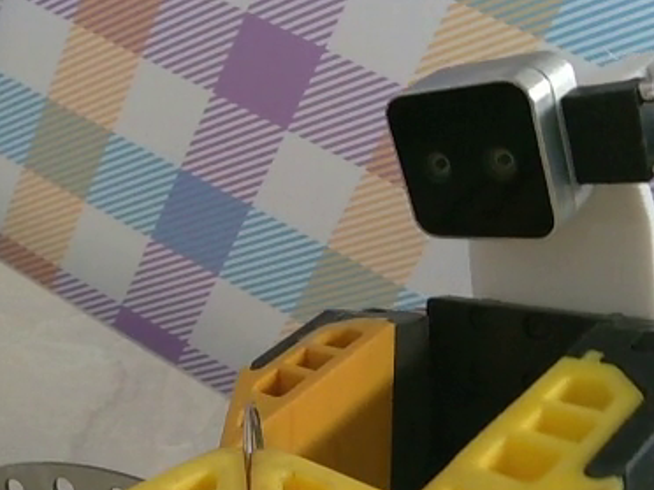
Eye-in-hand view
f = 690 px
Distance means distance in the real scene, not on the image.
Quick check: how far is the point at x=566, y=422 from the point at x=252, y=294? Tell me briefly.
Roughly 622 millimeters in a straight line.
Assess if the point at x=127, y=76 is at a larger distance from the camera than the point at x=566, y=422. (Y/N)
Y
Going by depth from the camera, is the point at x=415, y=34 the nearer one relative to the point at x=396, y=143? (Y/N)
N
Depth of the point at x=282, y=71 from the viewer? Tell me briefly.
About 687 millimeters.
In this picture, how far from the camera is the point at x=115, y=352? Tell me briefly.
Around 658 millimeters.
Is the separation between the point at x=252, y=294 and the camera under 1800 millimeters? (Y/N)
Y
